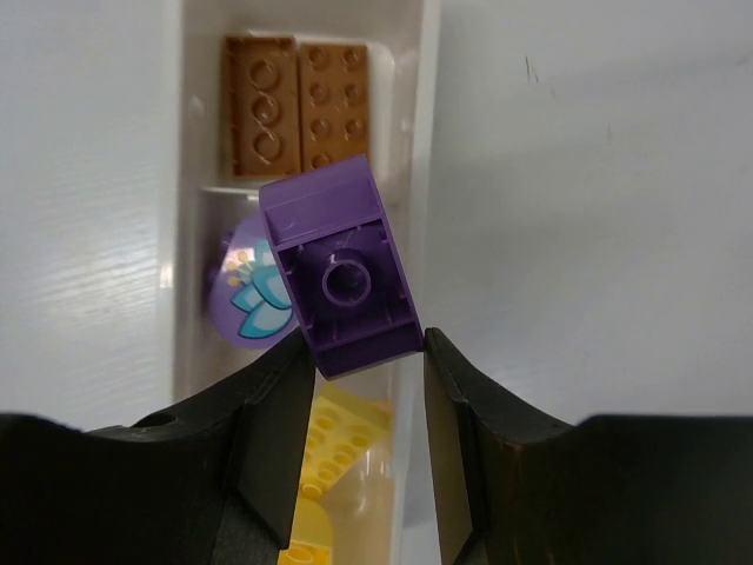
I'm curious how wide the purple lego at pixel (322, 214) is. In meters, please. The purple lego at pixel (322, 214) measures 0.031 m across.
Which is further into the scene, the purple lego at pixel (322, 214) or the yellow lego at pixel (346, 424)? Depth comparison of the purple lego at pixel (322, 214) and the yellow lego at pixel (346, 424): the farther is the yellow lego.
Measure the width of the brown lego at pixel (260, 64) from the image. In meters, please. From the image, the width of the brown lego at pixel (260, 64) is estimated at 0.032 m.
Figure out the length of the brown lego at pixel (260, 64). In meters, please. The maximum extent of the brown lego at pixel (260, 64) is roughly 0.062 m.
